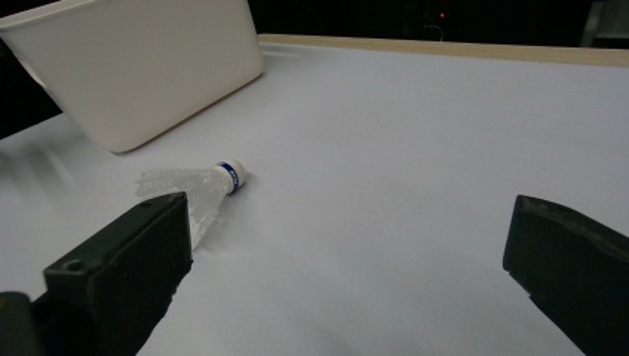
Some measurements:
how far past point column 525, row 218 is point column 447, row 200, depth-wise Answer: Approximately 133 mm.
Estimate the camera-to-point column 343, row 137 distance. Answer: Approximately 298 mm.
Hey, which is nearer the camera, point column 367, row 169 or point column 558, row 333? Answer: Point column 558, row 333.
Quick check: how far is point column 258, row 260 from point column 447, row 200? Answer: Approximately 128 mm.
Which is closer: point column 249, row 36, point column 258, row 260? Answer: Point column 258, row 260.
